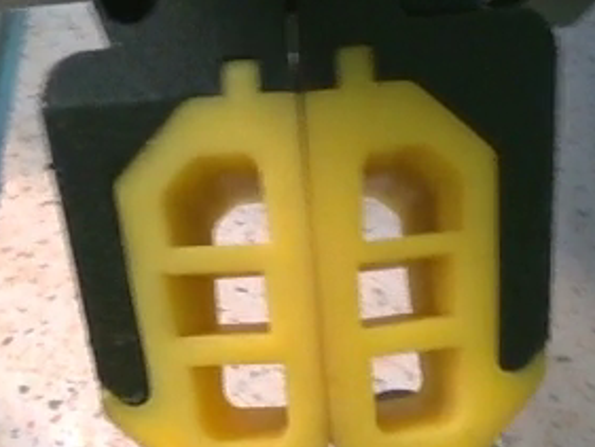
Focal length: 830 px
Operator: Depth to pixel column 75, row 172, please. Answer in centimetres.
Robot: 8.5 cm from the camera.
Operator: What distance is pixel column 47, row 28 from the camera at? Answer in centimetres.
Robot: Close to 36.9 cm.
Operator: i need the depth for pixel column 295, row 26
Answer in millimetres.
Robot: About 84 mm from the camera.
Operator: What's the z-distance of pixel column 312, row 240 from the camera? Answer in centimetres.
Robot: Around 8.7 cm.
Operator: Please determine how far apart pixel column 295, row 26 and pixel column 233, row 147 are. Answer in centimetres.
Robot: The distance is about 1.4 cm.
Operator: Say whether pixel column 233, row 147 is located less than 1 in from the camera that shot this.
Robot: No.
